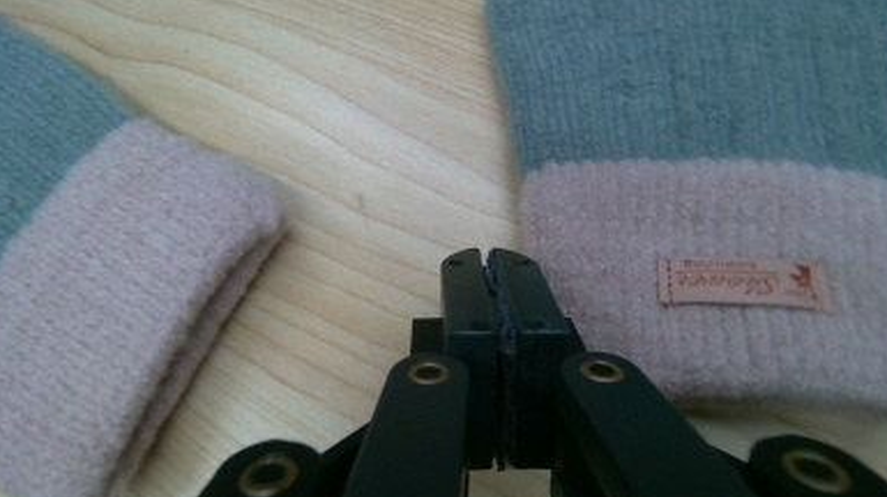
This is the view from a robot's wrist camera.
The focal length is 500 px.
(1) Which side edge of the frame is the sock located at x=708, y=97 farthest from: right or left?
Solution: Left
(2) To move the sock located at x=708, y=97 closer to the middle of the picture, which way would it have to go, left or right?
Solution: Left
